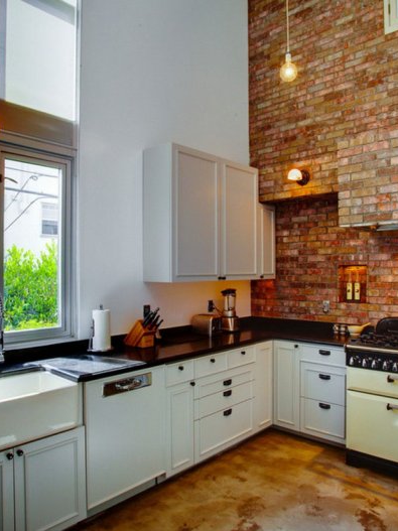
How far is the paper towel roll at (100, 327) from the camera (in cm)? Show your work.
Edge pixels: (100, 307), (100, 352)
Real size ≈ 32.6 cm
Apparent size = 352 - 307 = 45 px
Focal length ≈ 430 px
Depth = focal length × real size / apparent size = 430 × 32.6 / 45 = 311.5 cm
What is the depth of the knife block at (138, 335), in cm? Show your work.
Edge pixels: (125, 336), (156, 336)
Real size ≈ 24.3 cm
Apparent size = 156 - 125 = 31 px
Depth = focal length × real size / apparent size = 430 × 24.3 / 31 = 337.1 cm
